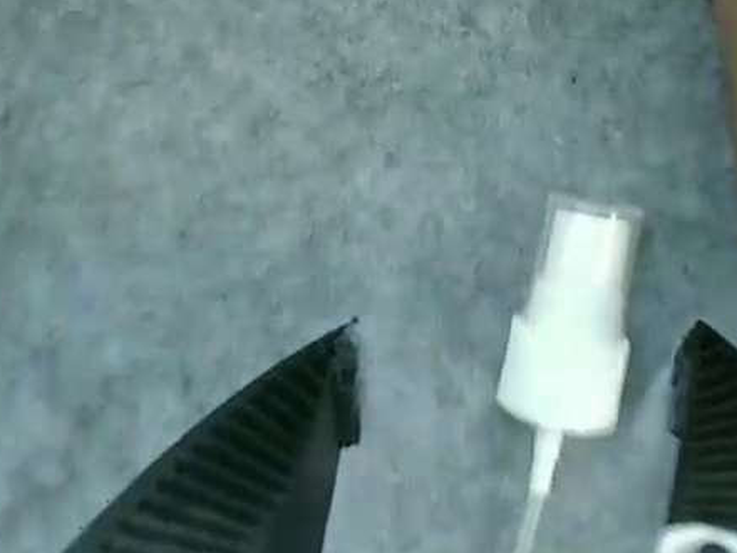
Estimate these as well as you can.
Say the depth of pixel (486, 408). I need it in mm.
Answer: 159 mm
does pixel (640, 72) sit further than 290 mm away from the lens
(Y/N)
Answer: N
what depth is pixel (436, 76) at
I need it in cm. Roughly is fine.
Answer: 16 cm
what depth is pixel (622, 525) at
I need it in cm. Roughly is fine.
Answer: 15 cm
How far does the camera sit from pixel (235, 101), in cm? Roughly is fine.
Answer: 17 cm
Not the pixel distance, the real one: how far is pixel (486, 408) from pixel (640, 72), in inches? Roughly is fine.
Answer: 3 in
